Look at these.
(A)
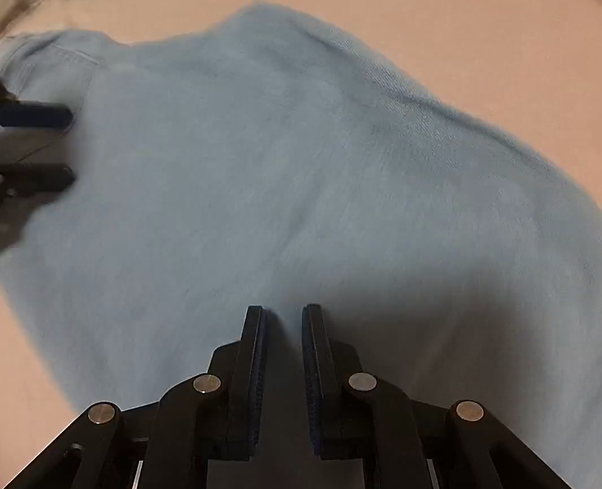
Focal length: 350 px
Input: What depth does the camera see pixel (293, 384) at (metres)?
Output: approx. 0.105 meters
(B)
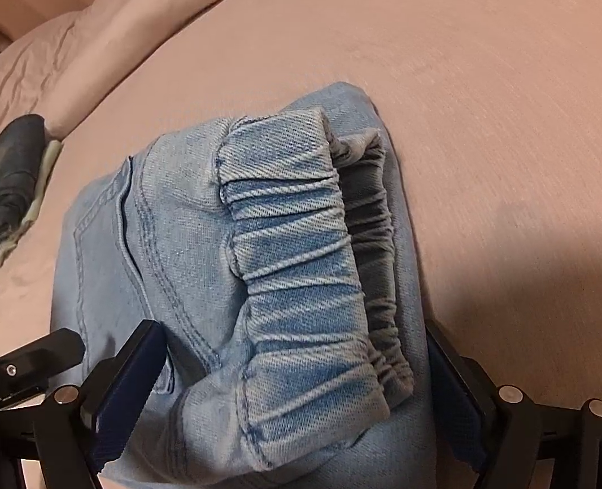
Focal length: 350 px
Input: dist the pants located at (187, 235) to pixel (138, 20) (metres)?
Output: approx. 0.447 meters
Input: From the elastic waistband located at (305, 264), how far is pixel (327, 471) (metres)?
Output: approx. 0.067 meters
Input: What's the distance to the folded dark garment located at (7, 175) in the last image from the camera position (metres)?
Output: approx. 0.416 meters
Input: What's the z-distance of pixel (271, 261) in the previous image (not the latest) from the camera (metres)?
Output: approx. 0.124 meters
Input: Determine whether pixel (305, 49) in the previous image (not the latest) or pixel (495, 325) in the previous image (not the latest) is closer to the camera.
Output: pixel (495, 325) in the previous image (not the latest)
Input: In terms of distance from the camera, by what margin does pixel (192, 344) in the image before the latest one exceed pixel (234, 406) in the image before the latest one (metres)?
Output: approx. 0.045 meters
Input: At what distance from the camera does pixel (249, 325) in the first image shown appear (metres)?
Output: approx. 0.102 meters
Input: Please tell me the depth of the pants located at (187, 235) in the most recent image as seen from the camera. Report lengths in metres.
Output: approx. 0.107 meters
